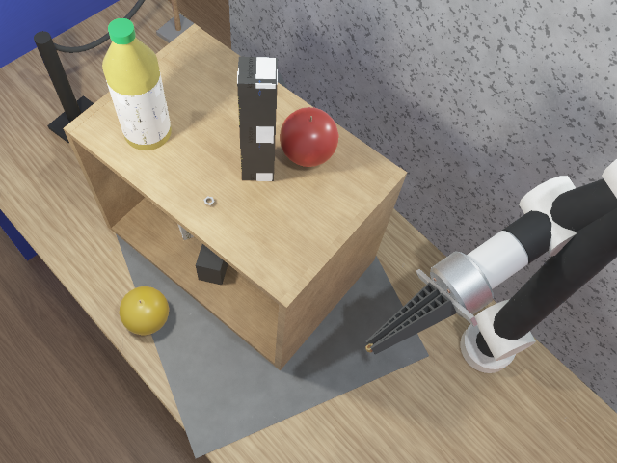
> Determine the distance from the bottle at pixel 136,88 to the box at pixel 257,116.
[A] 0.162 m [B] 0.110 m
[A] 0.162 m
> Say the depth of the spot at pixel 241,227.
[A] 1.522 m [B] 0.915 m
[B] 0.915 m
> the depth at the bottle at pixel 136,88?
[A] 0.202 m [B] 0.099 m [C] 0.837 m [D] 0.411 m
[C] 0.837 m
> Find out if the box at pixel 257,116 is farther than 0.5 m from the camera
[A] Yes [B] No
[A] Yes
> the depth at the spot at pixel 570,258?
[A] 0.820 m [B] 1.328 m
[A] 0.820 m
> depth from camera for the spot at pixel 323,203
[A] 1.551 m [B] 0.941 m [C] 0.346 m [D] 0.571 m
[B] 0.941 m
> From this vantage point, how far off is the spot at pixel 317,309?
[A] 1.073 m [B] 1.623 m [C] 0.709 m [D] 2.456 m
[A] 1.073 m
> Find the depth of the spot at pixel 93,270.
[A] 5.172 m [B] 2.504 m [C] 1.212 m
[C] 1.212 m
